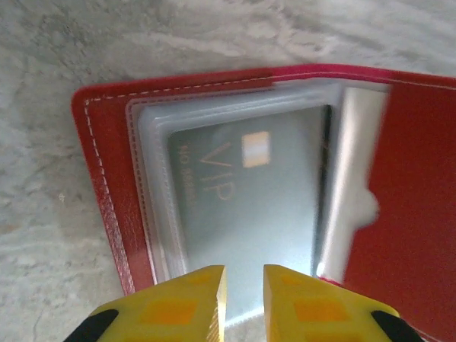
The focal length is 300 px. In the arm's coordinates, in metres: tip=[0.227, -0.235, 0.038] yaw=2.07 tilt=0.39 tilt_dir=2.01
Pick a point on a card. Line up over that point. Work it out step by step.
Card: at (244, 192)
Where the gripper would land: (228, 249)
Error right in the image ~ 0.006 m
Error up in the image ~ 0.023 m
Image right, in the arm's axes = (cos(yaw), sin(yaw)) = (cos(2.07), sin(2.07)) = (-0.479, 0.878)
Image up, in the arm's axes = (-sin(yaw), cos(yaw)) = (-0.878, -0.479)
Move = error right * image right + error up * image up = 0.006 * (-0.479, 0.878) + 0.023 * (-0.878, -0.479) = (-0.023, -0.006) m
Target = tip + move = (0.227, -0.235) + (-0.023, -0.006) = (0.204, -0.241) m
Length of the move = sqrt((-0.023)**2 + (-0.006)**2) = 0.024 m
Already lined up (within 0.02 m)? 0.024 >= 0.02, so no
